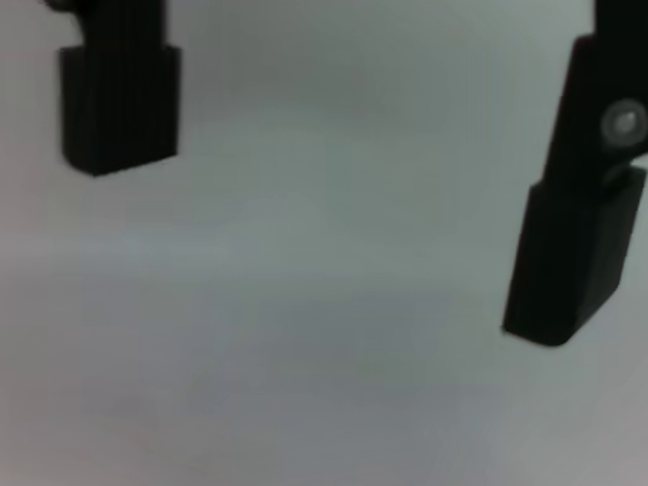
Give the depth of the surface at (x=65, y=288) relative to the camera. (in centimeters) 21
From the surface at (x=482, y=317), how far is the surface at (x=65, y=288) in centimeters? 10
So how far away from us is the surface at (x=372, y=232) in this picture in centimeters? 21
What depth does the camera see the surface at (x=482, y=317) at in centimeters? 21
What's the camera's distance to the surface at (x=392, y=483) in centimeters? 20
